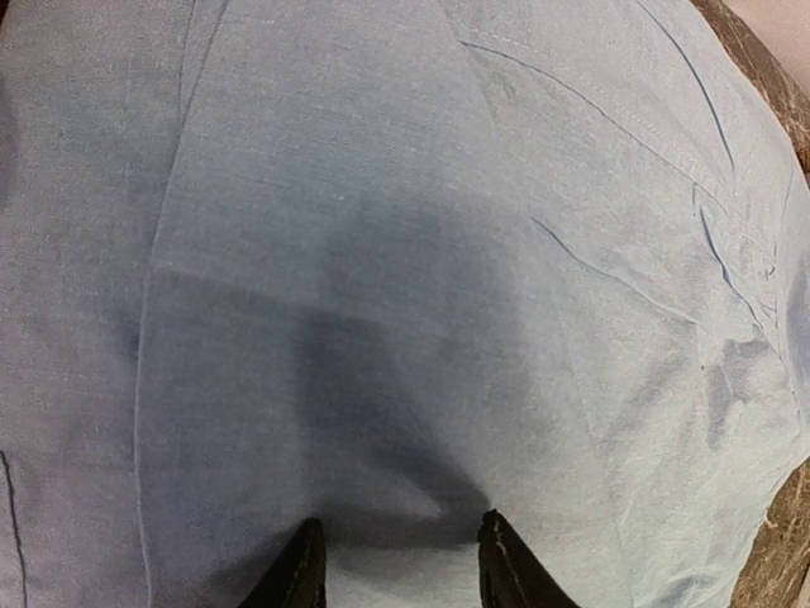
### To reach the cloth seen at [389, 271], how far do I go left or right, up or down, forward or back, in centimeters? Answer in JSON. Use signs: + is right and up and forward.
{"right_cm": -0.4, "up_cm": 5.5, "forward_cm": 2.6}

